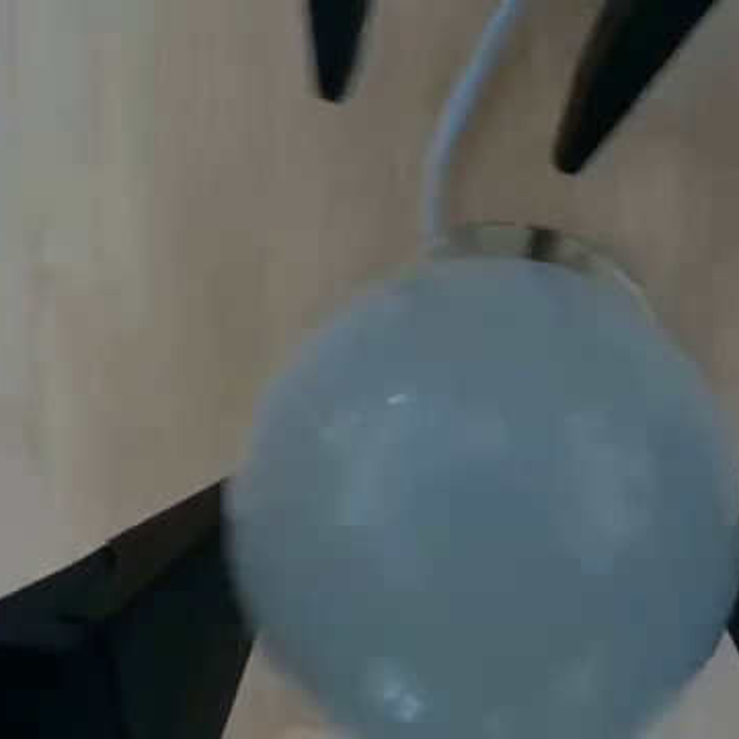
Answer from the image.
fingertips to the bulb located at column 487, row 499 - 3.7 centimetres.
